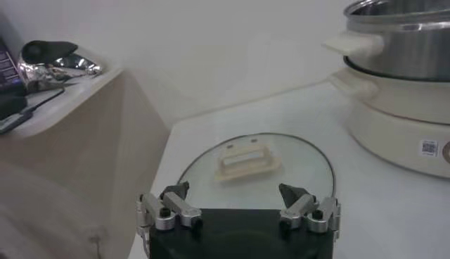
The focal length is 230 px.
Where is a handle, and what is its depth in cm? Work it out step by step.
Pixel: (352, 43)
Edges: (325, 41), (383, 45)
Span in pixels = sqrt((383 - 325)^2 + (45 - 41)^2) = 58 px
Real span ≈ 7.6 cm
Depth = focal length * real span / span in pixels = 230 * 7.6 / 58 = 30.1 cm
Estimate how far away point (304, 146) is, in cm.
44.9
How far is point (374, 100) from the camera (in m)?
0.327
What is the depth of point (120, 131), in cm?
72.6
